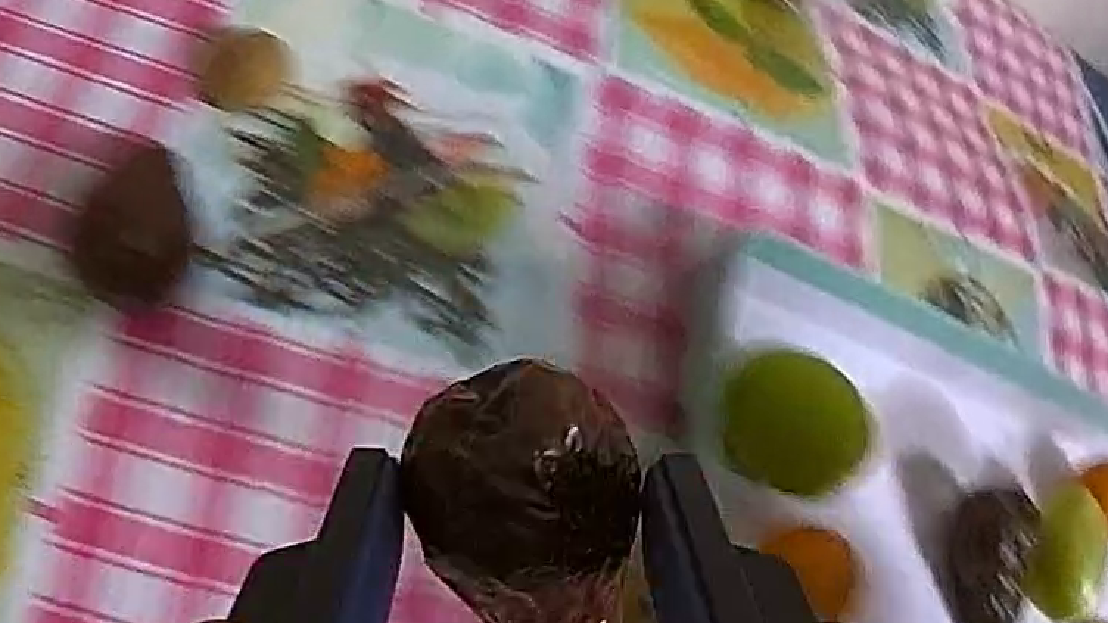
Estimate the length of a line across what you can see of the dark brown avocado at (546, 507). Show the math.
Physical span ≈ 3.1 cm
Edges: (451, 591), (630, 435)
Apparent span = √((630 - 451)² + (591 - 435)²) = 237 px
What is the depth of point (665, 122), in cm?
31.6
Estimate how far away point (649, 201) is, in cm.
30.0
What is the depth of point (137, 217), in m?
0.195
